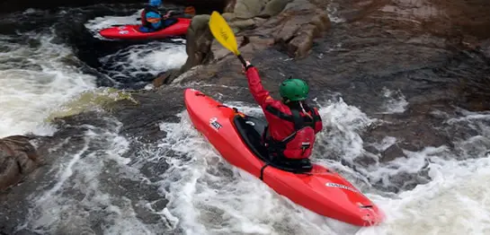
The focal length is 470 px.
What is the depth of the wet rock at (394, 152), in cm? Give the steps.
Endpoints: (380, 160), (404, 153)
True span ≈ 28.0 cm
Span in pixels = √((404 − 380)² + (160 − 153)²) = 25 px
Depth = focal length × true span ÷ span in pixels = 470 × 28.0 ÷ 25 = 526.4 cm
